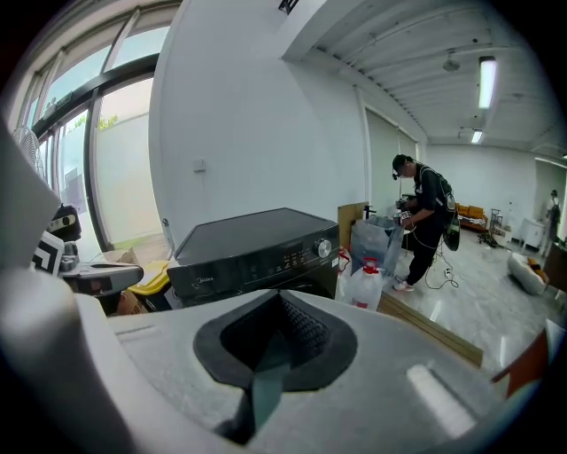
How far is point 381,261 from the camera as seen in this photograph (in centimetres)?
125.7

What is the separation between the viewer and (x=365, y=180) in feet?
5.375

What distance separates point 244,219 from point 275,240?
37.7 centimetres

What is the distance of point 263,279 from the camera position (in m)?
0.382

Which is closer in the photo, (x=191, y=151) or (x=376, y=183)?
(x=191, y=151)

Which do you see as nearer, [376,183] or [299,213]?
[299,213]

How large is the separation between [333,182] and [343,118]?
2.681 ft

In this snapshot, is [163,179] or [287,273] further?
[163,179]

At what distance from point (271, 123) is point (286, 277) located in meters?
1.168

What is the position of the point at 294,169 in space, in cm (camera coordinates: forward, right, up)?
(116.8, 11.7, 48.4)

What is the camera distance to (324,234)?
0.455 meters

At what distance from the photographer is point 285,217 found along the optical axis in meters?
0.662

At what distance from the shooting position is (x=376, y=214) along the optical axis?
2.156 m

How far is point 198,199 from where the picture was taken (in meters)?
0.902

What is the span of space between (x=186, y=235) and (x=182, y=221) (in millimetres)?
115

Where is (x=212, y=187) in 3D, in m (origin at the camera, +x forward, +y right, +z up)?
(0.924, -0.522, 0.266)

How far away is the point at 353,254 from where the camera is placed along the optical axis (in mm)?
1639

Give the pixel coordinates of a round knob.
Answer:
(323, 249)
